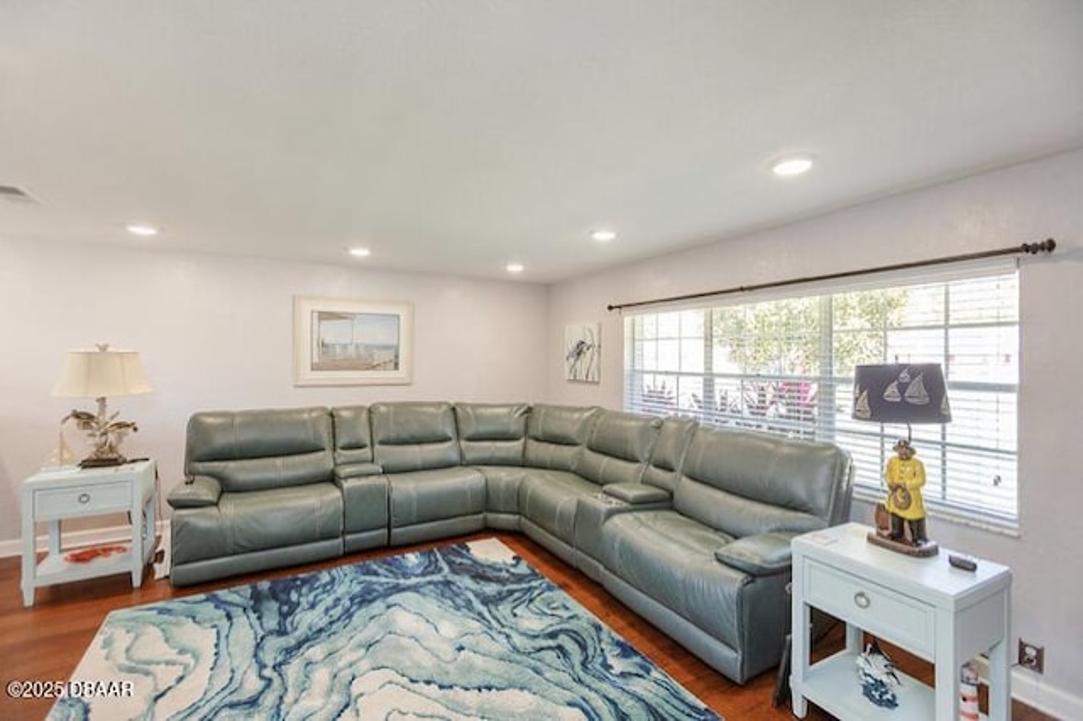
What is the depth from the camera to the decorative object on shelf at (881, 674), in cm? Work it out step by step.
Edges: (873, 638), (887, 708)
Physical span parallel to the image plane ≈ 27.7 cm
Span in the image = √((887 − 873)² + (708 − 638)²) = 71 px
Focal length ≈ 490 px
Depth = focal length × physical span / span in the image = 490 × 27.7 / 71 = 191.2 cm
